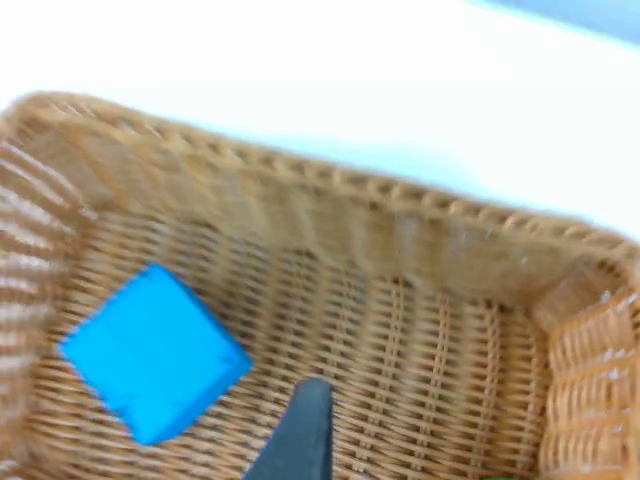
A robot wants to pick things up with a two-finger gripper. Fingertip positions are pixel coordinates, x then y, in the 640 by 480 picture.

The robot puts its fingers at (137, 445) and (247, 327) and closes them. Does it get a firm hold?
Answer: Yes

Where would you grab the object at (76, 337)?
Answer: [[101, 419], [237, 301]]

